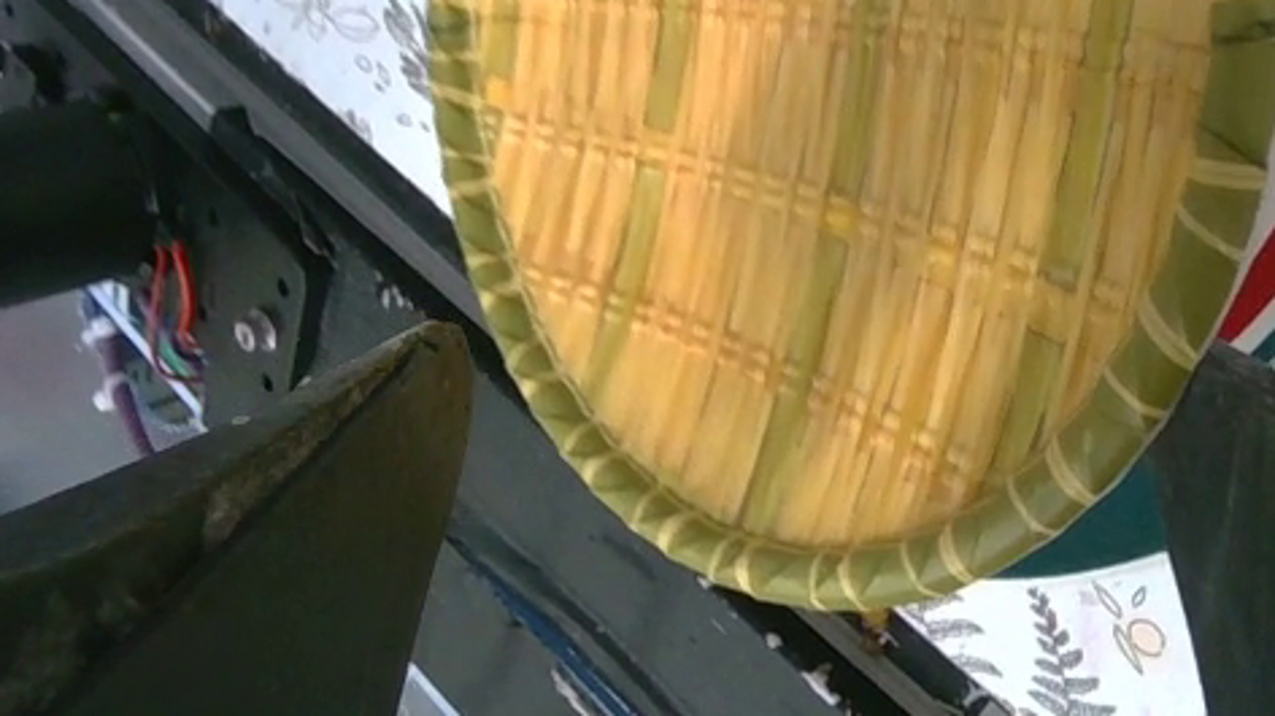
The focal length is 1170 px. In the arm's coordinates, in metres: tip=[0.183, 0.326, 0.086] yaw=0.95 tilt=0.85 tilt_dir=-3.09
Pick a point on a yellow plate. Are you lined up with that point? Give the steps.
Yellow plate: pixel (841, 55)
Where the gripper would land if lowered straight down: (909, 287)
Offset right in the picture: about -0.019 m
Offset up in the picture: about 0.030 m
Picture right, in the arm's axes = (cos(yaw), sin(yaw)) = (cos(0.95), sin(0.95)) = (0.582, 0.813)
Picture up, in the arm's axes = (-sin(yaw), cos(yaw)) = (-0.813, 0.582)
Move = offset right * picture right + offset up * picture up = -0.019 * (0.582, 0.813) + 0.030 * (-0.813, 0.582) = (-0.035, 0.002) m
New position = tip + move = (0.183, 0.326) + (-0.035, 0.002) = (0.148, 0.328) m
Length of the move = sqrt((-0.035)^2 + 0.002^2) = 0.035 m
Lined up (within 0.02 m)? 0.035 >= 0.02, so no
